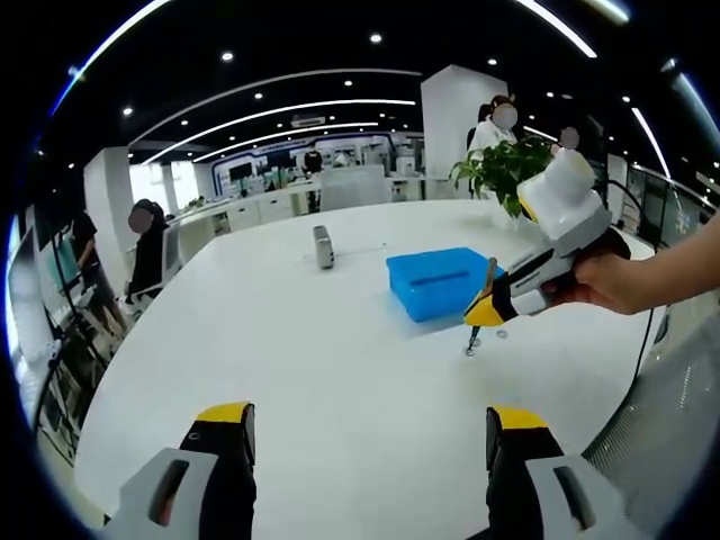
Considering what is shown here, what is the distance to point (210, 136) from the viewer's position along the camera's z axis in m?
3.29

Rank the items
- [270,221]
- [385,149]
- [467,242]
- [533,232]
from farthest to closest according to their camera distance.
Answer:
[385,149] → [270,221] → [533,232] → [467,242]

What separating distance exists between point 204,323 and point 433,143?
135.60 inches

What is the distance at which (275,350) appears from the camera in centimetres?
30.0

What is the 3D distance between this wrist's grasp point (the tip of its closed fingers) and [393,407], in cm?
12.1

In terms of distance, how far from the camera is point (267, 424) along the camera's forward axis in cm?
20.2

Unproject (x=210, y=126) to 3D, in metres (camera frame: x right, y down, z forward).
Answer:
(-2.945, -3.009, 2.777)

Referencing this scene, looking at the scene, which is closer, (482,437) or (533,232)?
(482,437)

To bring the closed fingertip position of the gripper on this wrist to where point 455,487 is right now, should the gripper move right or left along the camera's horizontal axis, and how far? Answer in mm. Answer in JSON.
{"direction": "right", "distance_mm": 65}

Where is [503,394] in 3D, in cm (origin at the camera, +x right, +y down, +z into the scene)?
(14.2, 11.1, 21.2)

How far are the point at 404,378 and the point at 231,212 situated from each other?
8.499ft

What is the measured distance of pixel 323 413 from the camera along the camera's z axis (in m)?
0.22

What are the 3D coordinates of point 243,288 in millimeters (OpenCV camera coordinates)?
(-281, -6, 464)

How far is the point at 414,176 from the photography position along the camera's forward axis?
2.81 m

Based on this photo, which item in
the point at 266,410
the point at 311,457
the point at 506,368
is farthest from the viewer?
the point at 506,368

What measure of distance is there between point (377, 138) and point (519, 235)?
498.3 cm

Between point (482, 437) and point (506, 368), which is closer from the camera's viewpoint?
point (482, 437)

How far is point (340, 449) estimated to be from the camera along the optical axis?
18.1cm

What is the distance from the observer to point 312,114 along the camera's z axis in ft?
12.57

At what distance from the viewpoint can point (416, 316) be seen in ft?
1.06

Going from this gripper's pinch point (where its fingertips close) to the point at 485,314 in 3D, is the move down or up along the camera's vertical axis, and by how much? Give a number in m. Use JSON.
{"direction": "up", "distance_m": 0.035}

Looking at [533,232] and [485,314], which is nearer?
[485,314]

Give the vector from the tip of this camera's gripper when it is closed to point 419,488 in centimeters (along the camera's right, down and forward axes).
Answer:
(3.5, 10.4, 2.7)

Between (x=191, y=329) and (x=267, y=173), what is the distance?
4.86m

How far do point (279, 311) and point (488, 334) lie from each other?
330 millimetres

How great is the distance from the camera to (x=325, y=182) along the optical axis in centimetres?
144.4

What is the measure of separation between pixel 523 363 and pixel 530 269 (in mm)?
126
